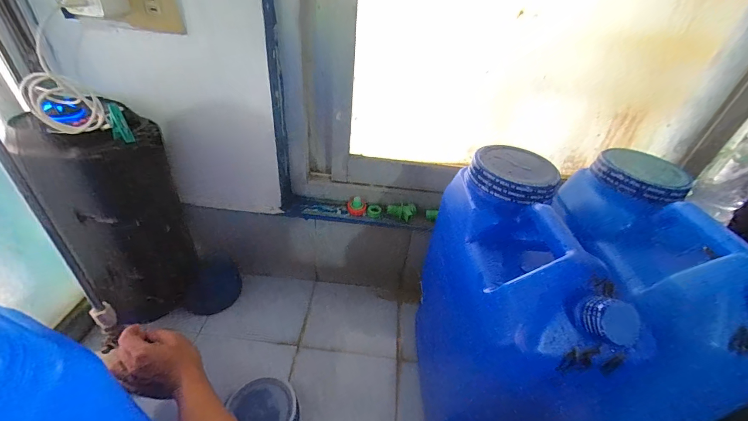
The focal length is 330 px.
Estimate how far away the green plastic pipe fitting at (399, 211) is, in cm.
69.2
